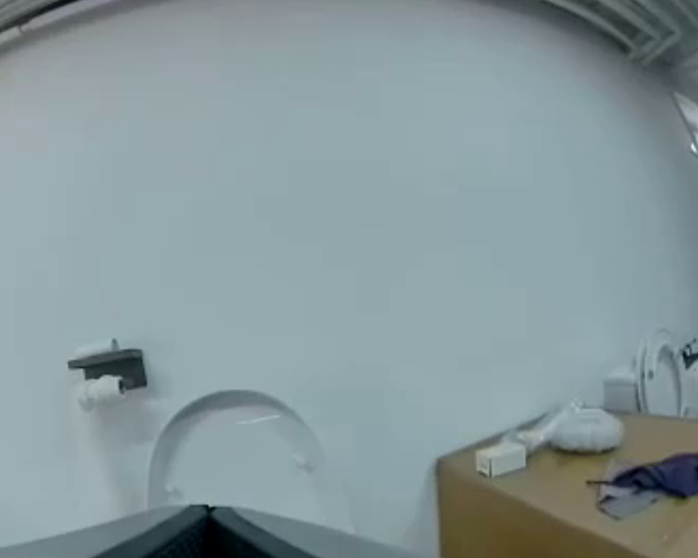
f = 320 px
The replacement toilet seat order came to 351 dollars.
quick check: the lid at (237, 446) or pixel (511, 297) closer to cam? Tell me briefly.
Should be the lid at (237, 446).

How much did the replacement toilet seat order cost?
The order cost 351 dollars.

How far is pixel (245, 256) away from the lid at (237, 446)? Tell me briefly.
47.9 cm or so.

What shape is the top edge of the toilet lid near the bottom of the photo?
Rounded, like an arch

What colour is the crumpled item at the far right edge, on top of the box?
Dark purple

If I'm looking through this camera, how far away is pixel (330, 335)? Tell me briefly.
Approximately 82.8 cm.

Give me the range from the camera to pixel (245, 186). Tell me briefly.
Looks like 86.5 cm.

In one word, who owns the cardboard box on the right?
Unknown

